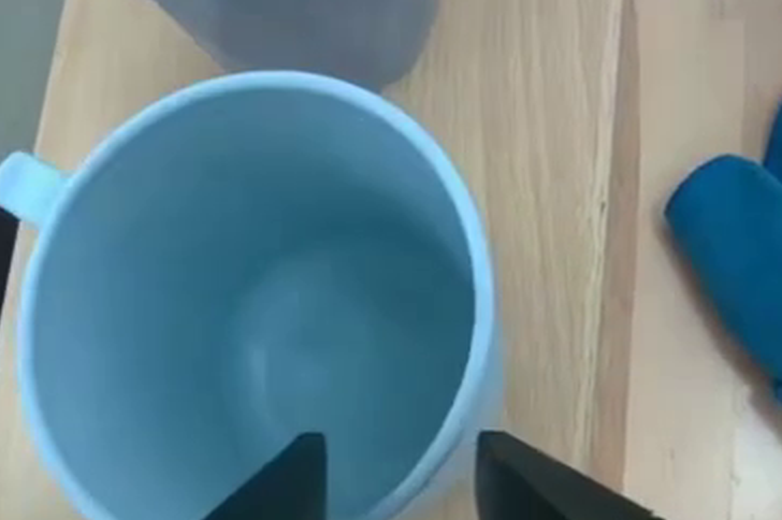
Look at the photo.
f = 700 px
Query: Suppose a caption reads 'the bright light blue mug appears on the right side of the handle'. Is the caption in error?
Result: No
Query: Which image half, left or right, should the arm drop a lid in so it is on the other side from the bright light blue mug?
Result: Right
Query: If someone viewed this photo upside down, would the bright light blue mug look higher than the handle to them?
Result: Yes
